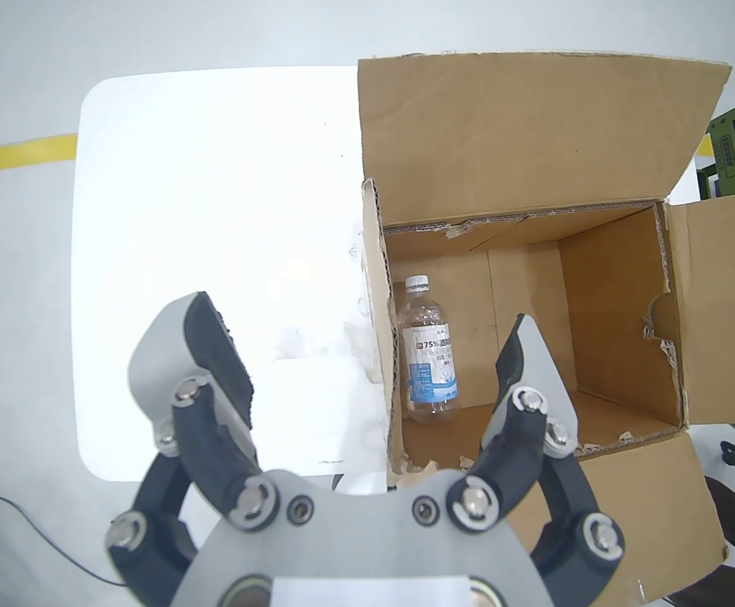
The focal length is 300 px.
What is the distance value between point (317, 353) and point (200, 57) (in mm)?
1255

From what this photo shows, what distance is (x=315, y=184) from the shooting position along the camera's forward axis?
419 mm

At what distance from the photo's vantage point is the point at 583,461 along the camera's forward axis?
0.263 metres

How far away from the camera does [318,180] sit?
419mm

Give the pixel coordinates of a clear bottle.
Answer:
(429, 356)

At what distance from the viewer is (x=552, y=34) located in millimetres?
881

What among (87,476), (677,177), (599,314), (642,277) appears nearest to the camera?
(677,177)

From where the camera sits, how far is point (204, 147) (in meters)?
0.410

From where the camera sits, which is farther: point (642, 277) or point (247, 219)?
point (247, 219)

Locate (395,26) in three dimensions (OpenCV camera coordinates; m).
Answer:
(0.106, -1.045, 1.057)

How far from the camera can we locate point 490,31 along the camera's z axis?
955 millimetres

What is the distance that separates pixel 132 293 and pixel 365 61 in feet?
1.381

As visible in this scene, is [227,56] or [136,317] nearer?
[136,317]

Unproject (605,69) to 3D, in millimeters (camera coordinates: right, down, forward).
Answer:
(166, -164, 188)

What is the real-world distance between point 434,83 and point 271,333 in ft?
1.118

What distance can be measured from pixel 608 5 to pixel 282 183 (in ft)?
4.532

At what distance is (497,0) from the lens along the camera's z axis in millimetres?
918

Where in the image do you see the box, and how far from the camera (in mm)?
[529,303], 429 mm

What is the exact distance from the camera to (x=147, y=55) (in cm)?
99.1
